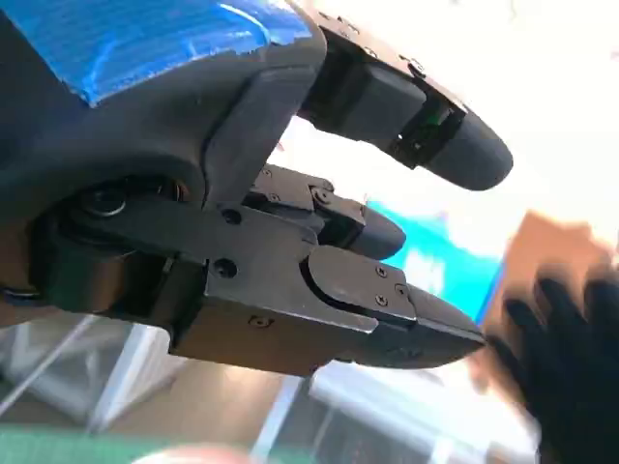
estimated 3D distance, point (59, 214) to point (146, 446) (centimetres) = 48.2
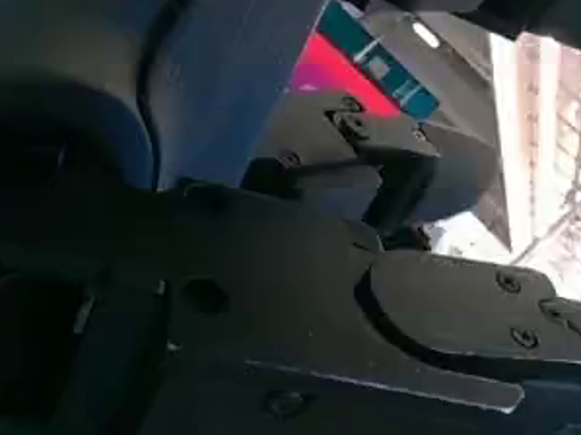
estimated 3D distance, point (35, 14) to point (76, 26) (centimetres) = 0.3
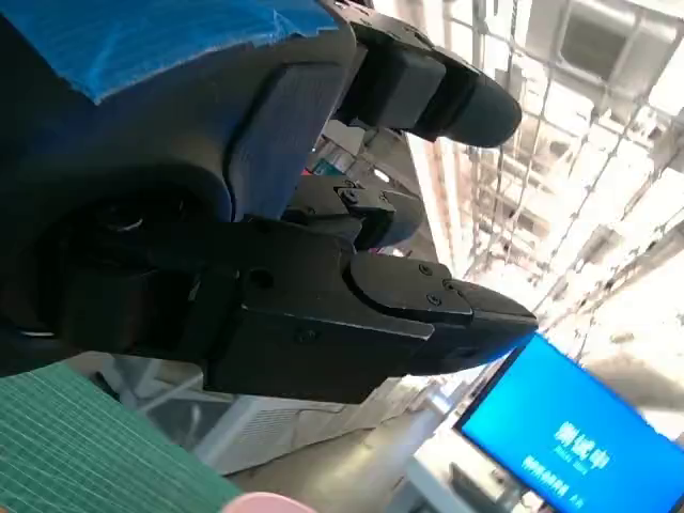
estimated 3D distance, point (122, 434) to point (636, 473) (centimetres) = 121.3
